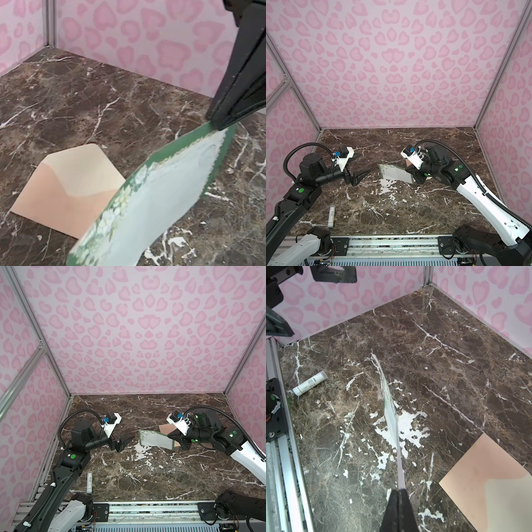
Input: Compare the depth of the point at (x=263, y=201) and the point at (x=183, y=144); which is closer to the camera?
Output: Going with the point at (x=183, y=144).
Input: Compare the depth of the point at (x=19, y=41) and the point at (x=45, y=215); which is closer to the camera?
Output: Going with the point at (x=45, y=215).
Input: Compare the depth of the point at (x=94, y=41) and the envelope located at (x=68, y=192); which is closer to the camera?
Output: Going with the envelope located at (x=68, y=192).
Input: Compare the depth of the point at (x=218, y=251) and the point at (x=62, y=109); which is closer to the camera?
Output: Going with the point at (x=218, y=251).
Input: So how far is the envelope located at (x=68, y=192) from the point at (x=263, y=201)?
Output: About 32.2 cm, straight-line.
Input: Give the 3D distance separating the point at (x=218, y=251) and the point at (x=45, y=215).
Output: Close to 25.4 cm.
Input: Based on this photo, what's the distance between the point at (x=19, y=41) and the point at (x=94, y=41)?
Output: That's roughly 22.0 cm.
